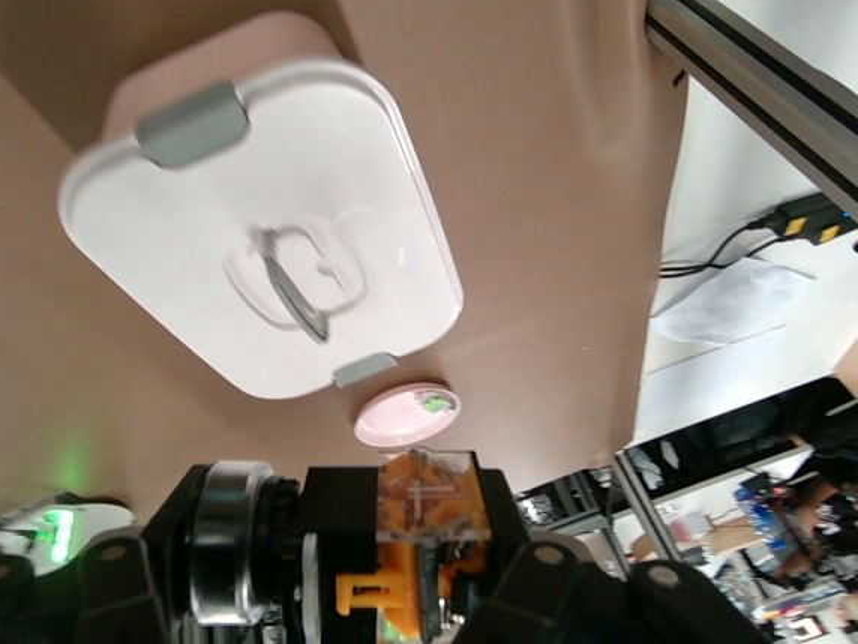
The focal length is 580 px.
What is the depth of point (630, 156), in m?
0.68
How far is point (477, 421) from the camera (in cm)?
111.4
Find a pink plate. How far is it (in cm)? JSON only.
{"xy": [405, 415], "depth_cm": 99.6}
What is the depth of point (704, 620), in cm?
9.2
